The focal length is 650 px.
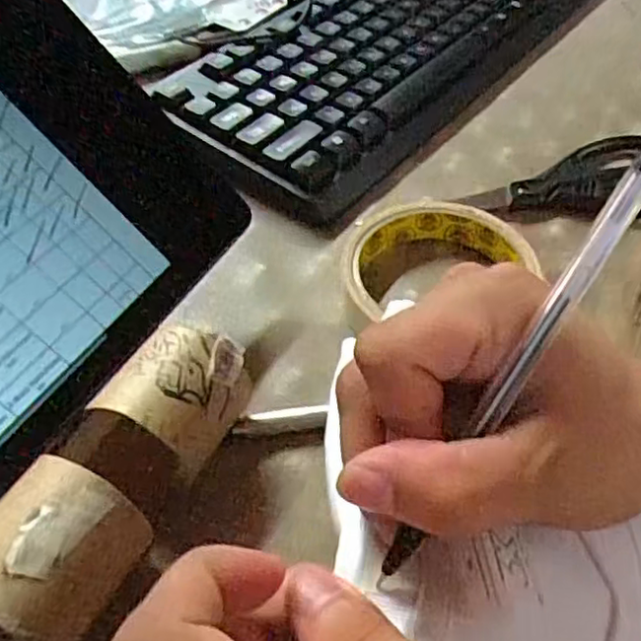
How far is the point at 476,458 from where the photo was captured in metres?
0.155

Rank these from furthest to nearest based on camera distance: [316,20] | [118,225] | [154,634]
[316,20]
[118,225]
[154,634]

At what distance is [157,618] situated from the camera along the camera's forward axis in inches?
5.44

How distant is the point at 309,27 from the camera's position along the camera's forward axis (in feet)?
1.363

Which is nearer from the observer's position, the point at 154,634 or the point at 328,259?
the point at 154,634

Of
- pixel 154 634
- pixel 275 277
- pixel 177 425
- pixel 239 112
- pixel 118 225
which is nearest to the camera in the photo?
pixel 154 634

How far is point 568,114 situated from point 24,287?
1.121 feet

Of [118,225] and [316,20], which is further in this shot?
[316,20]

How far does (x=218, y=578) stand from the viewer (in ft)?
0.498

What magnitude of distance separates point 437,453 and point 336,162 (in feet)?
0.721

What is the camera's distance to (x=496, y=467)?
0.154 meters

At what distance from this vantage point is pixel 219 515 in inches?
9.25

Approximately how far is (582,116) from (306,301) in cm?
24.0

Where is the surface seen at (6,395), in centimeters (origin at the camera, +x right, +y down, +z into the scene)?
(-9.5, 2.3, 21.0)

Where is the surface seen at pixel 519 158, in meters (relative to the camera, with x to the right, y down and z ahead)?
(0.120, -0.098, 0.379)

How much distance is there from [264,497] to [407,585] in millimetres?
76

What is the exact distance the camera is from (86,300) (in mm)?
232

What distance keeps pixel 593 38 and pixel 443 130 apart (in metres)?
0.196

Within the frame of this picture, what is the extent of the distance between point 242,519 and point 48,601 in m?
0.069

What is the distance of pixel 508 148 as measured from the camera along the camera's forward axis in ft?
1.255

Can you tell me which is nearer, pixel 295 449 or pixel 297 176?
pixel 295 449

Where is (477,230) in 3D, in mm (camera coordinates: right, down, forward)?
(78, -45, 316)

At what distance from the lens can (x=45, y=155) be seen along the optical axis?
0.768ft
